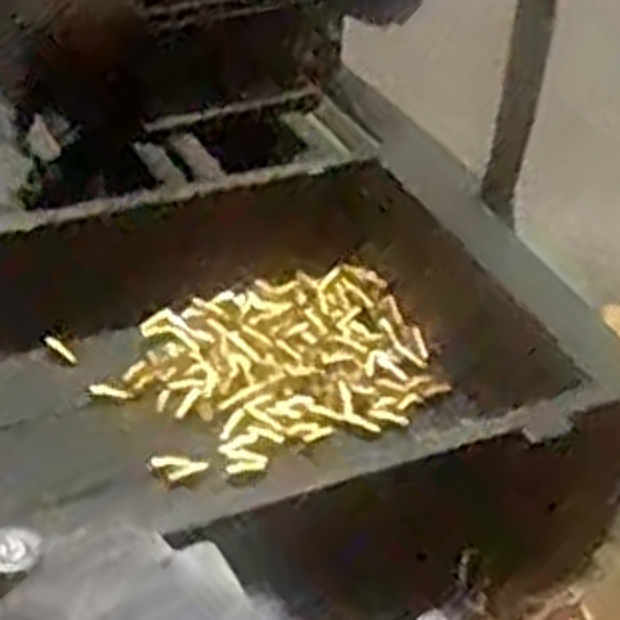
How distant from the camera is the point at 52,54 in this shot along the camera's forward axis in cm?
95.8

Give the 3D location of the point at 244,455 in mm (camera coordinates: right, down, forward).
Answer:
(-42, 91, 817)

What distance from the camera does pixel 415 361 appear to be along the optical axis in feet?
2.941

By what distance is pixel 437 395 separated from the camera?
87.7 centimetres

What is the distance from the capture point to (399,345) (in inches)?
35.73

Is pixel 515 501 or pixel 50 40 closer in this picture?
pixel 515 501

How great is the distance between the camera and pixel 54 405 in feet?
2.803

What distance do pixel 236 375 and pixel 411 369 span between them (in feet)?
0.398

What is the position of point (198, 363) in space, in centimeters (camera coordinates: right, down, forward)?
(-7.6, 3.6, 88.0)

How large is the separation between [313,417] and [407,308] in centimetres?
14.1

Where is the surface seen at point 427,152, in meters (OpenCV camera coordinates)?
(0.110, -0.147, 1.197)

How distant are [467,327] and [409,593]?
0.730 ft

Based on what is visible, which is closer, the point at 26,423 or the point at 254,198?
the point at 26,423

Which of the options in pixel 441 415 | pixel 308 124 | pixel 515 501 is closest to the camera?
pixel 515 501

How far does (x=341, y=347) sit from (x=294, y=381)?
4.9 cm

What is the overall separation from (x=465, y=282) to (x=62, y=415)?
298mm

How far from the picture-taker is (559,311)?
104.8cm

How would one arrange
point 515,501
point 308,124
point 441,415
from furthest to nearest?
1. point 308,124
2. point 441,415
3. point 515,501

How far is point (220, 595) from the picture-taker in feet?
1.760

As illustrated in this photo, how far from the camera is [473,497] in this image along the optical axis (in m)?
0.785

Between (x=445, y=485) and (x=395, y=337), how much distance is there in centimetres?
15.5

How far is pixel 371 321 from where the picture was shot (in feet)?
3.045

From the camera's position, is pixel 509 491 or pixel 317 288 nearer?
pixel 509 491
